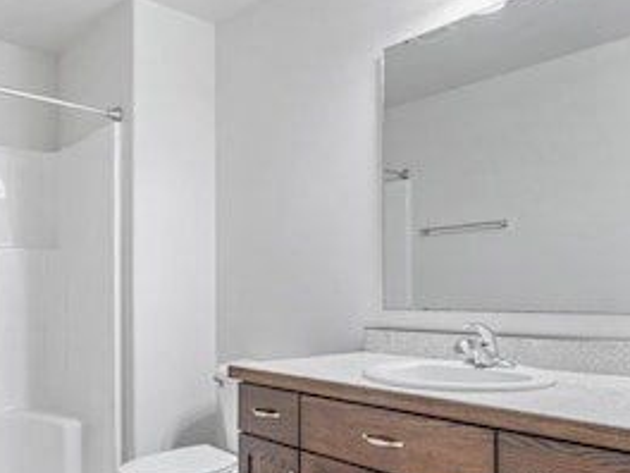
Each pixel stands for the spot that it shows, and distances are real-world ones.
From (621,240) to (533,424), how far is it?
727 millimetres

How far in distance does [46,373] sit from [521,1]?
303 centimetres

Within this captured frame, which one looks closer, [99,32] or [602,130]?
[602,130]

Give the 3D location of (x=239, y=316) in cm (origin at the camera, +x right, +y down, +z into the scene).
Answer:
(-34, 39, 298)

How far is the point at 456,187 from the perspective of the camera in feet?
6.61

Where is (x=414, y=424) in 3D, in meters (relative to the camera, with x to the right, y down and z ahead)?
(0.22, 0.42, 1.32)

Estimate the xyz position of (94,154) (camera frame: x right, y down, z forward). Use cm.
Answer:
(-106, -39, 327)

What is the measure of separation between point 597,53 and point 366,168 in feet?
3.00

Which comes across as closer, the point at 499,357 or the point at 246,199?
the point at 499,357

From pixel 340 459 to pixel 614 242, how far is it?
0.92 m

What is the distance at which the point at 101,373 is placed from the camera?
3.05 meters

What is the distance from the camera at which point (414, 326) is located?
2125mm

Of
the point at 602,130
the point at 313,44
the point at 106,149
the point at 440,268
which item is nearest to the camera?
the point at 602,130

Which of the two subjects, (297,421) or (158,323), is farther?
(158,323)

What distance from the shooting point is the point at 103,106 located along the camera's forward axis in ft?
10.8

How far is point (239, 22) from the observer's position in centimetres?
312

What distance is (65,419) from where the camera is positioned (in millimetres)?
3171

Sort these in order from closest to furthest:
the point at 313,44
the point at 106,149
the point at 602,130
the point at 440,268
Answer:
the point at 602,130, the point at 440,268, the point at 313,44, the point at 106,149

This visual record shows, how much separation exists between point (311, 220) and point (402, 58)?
2.42ft

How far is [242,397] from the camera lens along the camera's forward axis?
6.27 ft

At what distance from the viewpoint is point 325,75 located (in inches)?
100

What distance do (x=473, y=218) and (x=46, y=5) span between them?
239 centimetres

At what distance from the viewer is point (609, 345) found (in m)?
1.54
